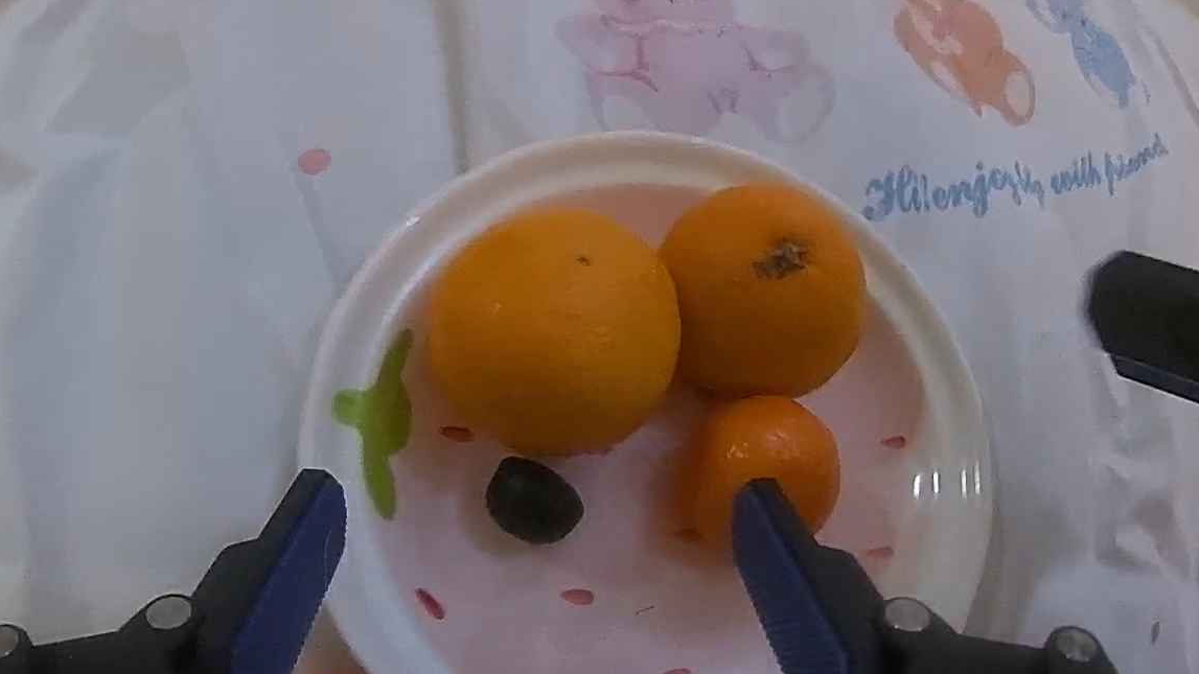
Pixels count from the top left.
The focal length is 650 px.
Q1. left or right: which way does the small dark round fruit located at column 533, row 502 go to reach the glossy white plate located at column 941, row 484?
A1. Right

Q2. Based on the image, is the small dark round fruit located at column 533, row 502 less than 5 cm across? (yes/no)
A2. Yes

